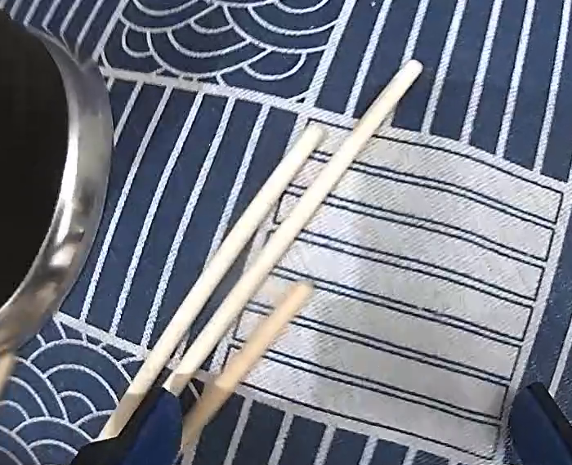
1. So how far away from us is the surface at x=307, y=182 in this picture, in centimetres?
It's roughly 13.0 cm from the lens.
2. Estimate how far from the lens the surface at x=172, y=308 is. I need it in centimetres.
Looks like 13.0 cm.
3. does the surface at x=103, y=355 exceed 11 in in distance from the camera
no
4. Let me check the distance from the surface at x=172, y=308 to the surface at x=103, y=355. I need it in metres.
Roughly 0.025 m.
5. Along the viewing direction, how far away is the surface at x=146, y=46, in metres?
Close to 0.147 m.
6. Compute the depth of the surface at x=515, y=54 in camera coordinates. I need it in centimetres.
Its depth is about 12.6 cm.
